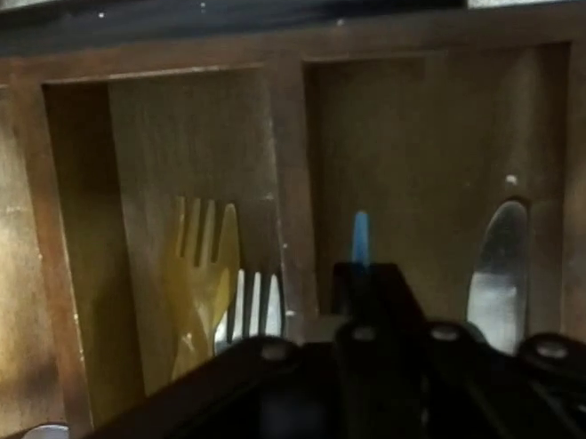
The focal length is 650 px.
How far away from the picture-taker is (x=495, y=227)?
0.649 ft

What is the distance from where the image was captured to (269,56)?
17.2 cm

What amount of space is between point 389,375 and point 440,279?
102 mm

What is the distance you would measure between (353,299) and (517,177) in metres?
0.07

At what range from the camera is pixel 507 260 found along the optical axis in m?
0.20

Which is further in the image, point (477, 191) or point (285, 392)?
point (477, 191)

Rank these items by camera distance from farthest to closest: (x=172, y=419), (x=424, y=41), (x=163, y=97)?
(x=163, y=97)
(x=424, y=41)
(x=172, y=419)

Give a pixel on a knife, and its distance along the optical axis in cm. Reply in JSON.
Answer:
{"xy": [499, 275], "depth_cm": 20.1}

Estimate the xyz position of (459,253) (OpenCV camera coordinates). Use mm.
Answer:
(50, 11, 202)

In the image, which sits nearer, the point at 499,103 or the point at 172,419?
the point at 172,419

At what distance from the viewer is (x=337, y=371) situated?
0.12 metres

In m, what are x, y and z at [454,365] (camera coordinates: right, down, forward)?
(0.029, 0.026, 0.118)

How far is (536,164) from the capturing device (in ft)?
0.62

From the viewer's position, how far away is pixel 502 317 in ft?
0.66

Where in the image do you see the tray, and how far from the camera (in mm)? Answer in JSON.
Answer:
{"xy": [187, 60], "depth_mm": 175}

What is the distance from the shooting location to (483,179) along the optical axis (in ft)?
0.64

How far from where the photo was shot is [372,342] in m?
0.12

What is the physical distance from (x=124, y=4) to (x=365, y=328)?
0.14 metres

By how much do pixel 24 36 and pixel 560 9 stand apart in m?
0.16
